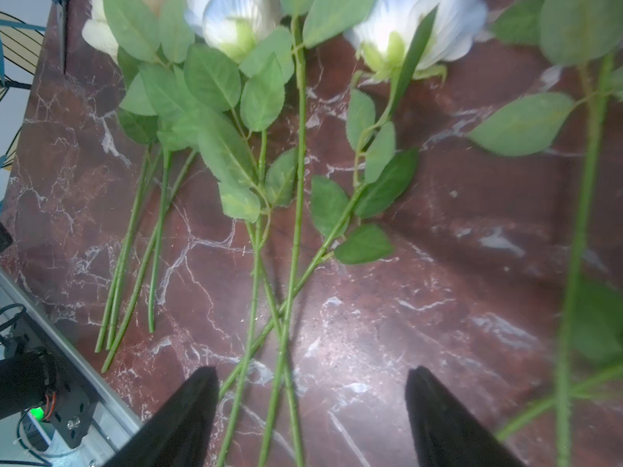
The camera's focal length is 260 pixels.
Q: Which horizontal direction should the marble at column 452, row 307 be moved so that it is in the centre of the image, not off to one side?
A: left
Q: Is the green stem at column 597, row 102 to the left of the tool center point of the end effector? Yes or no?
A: No.
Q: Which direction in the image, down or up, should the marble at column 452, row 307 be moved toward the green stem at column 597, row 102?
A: up
